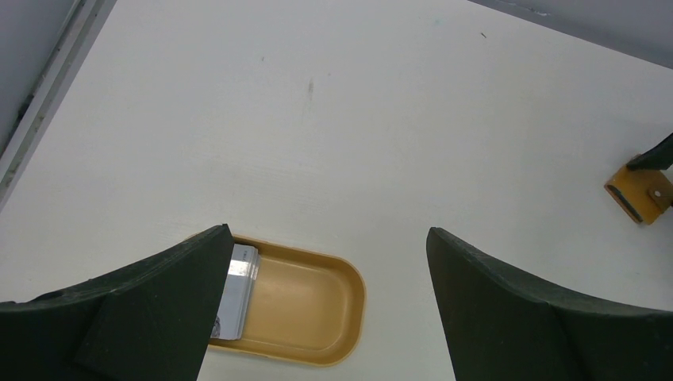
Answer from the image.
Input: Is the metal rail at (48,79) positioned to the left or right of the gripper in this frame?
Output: Going by the photo, left.
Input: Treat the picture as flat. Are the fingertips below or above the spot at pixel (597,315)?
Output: In the picture, the fingertips are above the spot at pixel (597,315).
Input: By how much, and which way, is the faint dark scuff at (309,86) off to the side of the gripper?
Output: Estimate: 4.0 cm to the left.
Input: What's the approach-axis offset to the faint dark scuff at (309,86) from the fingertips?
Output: 31.7 cm in the pointing direction.
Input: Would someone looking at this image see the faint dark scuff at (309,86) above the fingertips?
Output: Yes.
